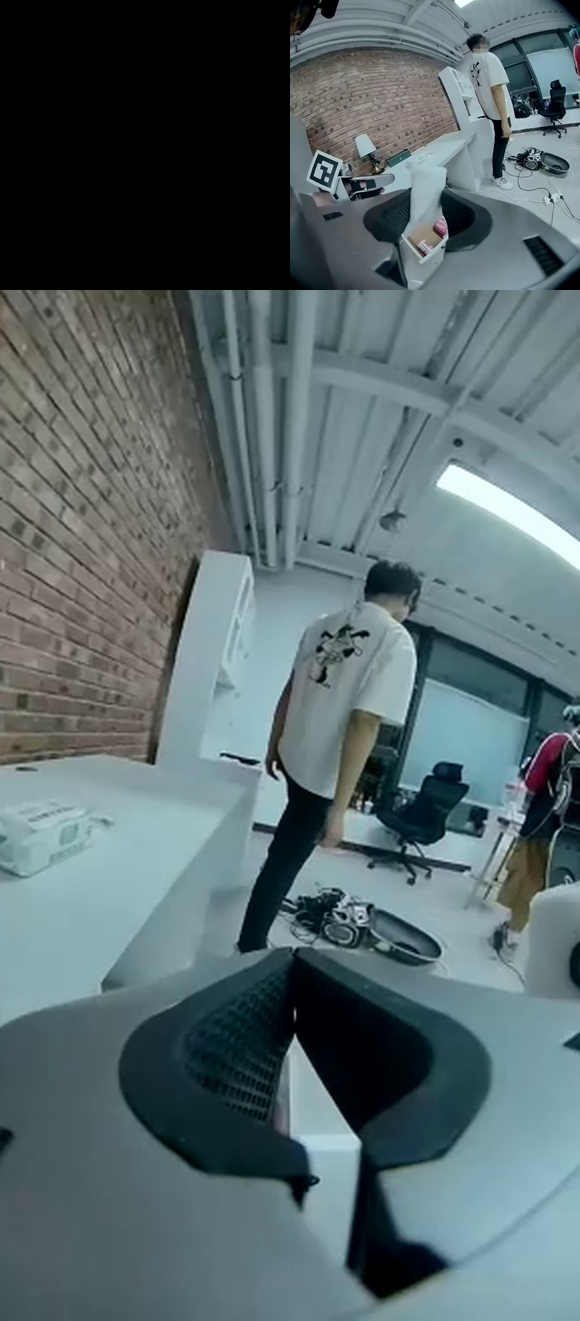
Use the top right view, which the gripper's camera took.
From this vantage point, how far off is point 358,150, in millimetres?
603 mm, roughly.
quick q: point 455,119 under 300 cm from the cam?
yes
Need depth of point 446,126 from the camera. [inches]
Roughly 65.2 in from the viewpoint.
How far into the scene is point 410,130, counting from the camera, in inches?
About 44.1 in.
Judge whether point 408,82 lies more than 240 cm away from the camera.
no
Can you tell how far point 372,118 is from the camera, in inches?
Looks like 31.4 in.
